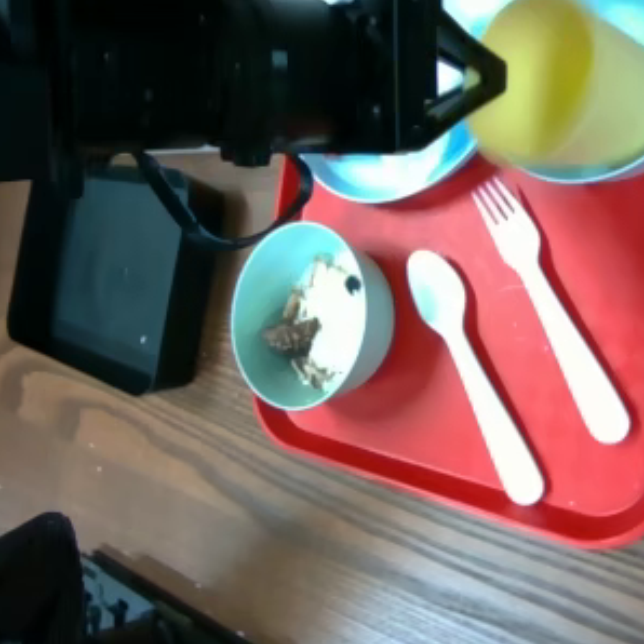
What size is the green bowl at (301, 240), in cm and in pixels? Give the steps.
Physical span ~ 12.1 cm
Edge pixels: (312, 223), (312, 407)
Span in pixels = 407 - 223 = 184 px
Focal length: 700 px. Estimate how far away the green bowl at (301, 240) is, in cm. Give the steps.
Depth = focal length * physical span / span in pixels = 700 * 12.1 / 184 = 46.0 cm
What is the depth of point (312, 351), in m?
0.475
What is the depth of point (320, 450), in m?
0.470
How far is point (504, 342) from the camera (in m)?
0.403
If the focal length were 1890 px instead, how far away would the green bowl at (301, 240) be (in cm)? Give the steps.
Depth = focal length * physical span / span in pixels = 1890 * 12.1 / 184 = 124.3 cm
